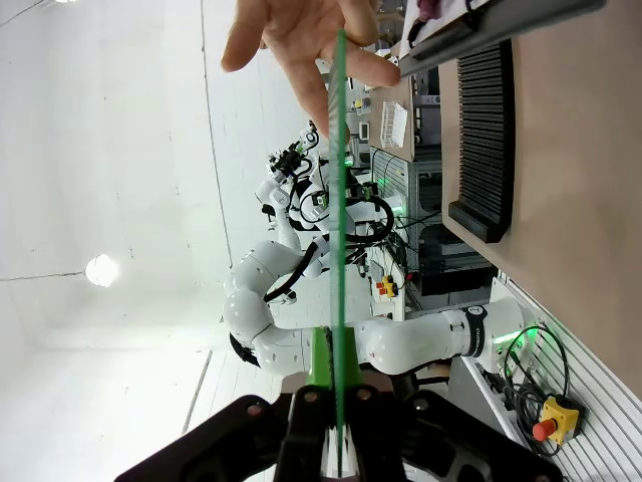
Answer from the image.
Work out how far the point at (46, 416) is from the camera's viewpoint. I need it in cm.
279.4 centimetres
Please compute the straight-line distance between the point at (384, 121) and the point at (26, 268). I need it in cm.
583.8 centimetres
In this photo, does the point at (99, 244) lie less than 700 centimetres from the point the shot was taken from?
Yes
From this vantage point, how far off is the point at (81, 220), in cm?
453.7 centimetres
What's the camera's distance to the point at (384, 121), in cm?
186.3 centimetres
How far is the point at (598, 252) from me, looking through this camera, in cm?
35.6 centimetres
